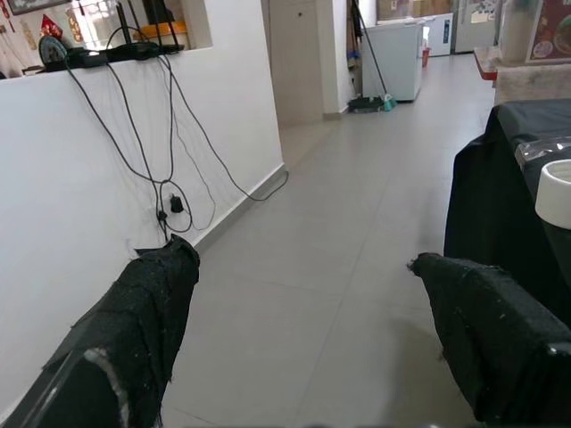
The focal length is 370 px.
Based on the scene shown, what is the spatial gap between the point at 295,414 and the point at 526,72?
3.180 feet

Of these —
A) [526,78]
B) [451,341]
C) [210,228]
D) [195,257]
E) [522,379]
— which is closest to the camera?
[522,379]

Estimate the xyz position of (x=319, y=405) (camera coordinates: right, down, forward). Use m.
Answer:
(0.080, 0.465, 0.878)

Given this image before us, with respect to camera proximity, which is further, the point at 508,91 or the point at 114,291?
the point at 508,91

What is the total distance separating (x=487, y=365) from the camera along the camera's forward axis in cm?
7.2

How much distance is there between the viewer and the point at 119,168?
1.128 metres

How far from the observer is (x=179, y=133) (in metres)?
1.347

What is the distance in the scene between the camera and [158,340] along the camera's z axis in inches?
2.90

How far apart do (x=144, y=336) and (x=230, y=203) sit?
163.8 centimetres

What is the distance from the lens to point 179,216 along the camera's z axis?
1387mm

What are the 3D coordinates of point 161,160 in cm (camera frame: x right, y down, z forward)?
(-44.0, -18.5, 128.3)

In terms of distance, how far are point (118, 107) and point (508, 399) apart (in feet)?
4.041

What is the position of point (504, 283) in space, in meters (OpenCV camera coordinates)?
(0.044, 0.014, 0.074)

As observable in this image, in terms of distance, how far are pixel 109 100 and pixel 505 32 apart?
1.081 m

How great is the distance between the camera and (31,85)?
878mm

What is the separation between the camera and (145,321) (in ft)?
0.225

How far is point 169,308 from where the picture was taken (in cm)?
8.0

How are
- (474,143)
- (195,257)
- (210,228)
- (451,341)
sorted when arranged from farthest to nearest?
(210,228)
(474,143)
(195,257)
(451,341)

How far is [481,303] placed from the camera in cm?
7.5

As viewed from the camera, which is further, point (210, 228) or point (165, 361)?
point (210, 228)

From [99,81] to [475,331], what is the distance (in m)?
1.192

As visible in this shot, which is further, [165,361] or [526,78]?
[526,78]

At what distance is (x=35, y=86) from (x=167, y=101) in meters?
0.447
